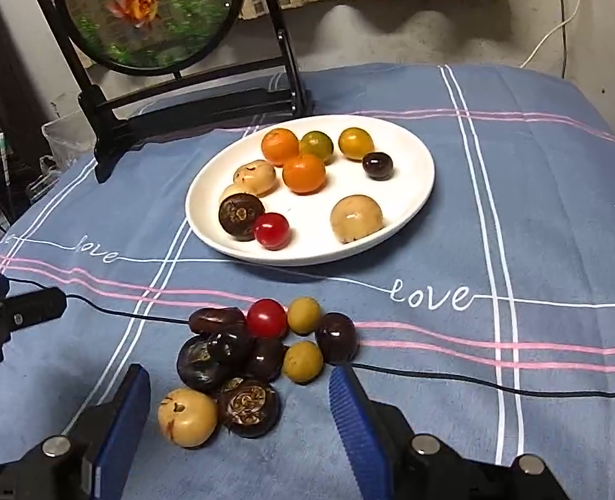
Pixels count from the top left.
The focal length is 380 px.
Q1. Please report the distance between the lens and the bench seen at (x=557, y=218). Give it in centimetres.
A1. Roughly 29.7 cm.

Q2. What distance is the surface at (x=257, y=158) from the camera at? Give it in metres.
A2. Roughly 0.459 m.

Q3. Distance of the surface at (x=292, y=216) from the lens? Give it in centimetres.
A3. Roughly 37.6 cm.

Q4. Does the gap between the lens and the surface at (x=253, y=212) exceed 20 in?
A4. No.

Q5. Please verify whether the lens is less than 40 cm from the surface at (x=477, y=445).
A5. Yes.

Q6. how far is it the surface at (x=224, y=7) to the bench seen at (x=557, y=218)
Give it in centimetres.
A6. Roughly 46.4 cm.

